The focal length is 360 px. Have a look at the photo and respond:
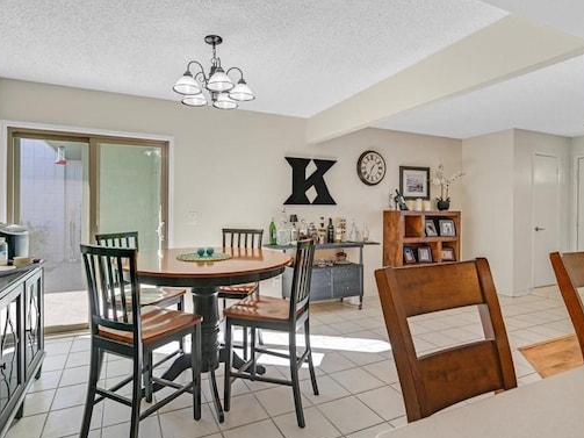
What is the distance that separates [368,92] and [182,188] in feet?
7.06

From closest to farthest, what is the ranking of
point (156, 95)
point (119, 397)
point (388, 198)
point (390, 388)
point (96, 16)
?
point (119, 397), point (96, 16), point (390, 388), point (156, 95), point (388, 198)

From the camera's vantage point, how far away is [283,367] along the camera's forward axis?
279 centimetres

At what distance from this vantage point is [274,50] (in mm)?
2615

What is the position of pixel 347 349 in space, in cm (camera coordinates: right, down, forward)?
(47, 113, 319)

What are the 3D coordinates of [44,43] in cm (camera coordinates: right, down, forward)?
(-176, -125, 240)

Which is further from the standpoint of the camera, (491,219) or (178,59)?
(491,219)

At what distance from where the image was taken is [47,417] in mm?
2023

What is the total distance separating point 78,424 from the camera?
6.49ft

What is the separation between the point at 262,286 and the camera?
433 centimetres

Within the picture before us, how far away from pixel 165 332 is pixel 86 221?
221cm

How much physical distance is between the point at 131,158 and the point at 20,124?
3.29 feet

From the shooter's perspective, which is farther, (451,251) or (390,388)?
(451,251)

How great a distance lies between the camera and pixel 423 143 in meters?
5.52

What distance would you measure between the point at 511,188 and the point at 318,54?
153 inches

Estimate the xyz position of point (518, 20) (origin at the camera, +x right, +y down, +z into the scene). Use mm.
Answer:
(1366, -1208, 2245)

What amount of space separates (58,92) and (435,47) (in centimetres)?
332

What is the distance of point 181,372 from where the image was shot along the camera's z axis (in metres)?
2.54

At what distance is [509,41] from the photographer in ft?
7.62

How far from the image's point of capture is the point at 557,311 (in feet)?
14.9

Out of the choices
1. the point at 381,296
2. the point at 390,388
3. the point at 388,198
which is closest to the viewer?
the point at 381,296

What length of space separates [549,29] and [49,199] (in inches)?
163

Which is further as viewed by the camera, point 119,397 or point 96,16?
point 96,16
